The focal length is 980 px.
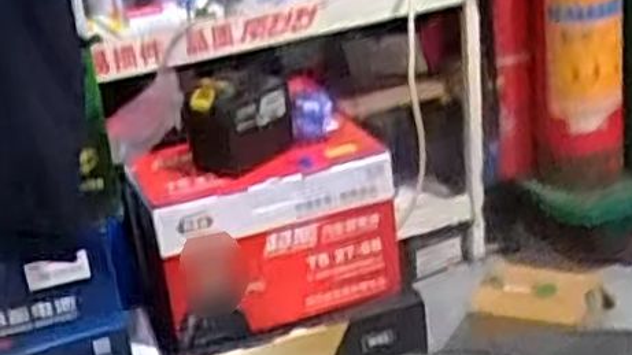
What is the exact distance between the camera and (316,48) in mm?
1265

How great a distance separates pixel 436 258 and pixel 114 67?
596 millimetres

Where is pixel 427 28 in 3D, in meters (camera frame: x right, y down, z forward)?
(0.146, -0.197, 1.310)

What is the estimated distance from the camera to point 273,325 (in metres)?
1.105

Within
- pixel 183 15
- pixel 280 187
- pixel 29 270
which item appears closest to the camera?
pixel 29 270

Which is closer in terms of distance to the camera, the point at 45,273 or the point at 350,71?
the point at 45,273

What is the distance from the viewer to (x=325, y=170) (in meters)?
1.053

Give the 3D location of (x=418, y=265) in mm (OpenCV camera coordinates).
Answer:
(157, 135, 1500)

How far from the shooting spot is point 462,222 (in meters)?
1.497

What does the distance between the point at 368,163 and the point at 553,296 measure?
376mm

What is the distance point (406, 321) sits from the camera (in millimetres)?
1138

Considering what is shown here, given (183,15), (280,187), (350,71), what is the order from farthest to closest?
(350,71) → (183,15) → (280,187)

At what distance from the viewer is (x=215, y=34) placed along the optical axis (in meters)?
1.174

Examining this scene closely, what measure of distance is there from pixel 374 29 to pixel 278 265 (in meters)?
0.352

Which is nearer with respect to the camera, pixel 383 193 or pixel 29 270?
pixel 29 270

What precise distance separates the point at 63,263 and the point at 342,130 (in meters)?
0.357

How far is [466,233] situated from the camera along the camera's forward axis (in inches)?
59.16

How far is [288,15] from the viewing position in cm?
119.9

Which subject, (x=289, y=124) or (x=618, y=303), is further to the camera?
(x=618, y=303)

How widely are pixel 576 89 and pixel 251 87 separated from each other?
0.487m

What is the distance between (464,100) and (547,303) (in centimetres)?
30.8

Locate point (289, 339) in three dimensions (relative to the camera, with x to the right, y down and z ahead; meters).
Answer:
(-0.030, 0.185, 1.109)

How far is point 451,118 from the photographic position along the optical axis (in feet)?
4.623
